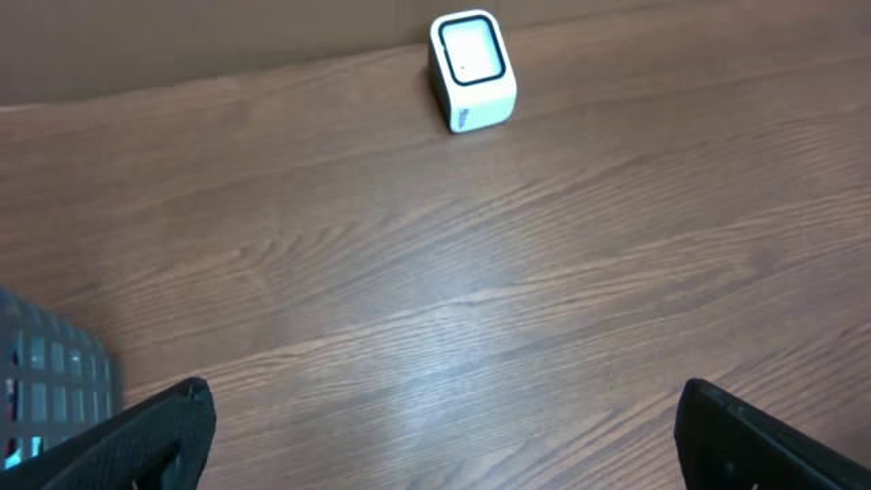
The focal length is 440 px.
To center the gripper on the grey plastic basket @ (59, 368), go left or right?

left

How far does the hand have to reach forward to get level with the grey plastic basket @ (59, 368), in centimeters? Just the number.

18.0

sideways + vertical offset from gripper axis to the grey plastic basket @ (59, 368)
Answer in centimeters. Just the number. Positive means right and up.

(-28.1, -15.2)

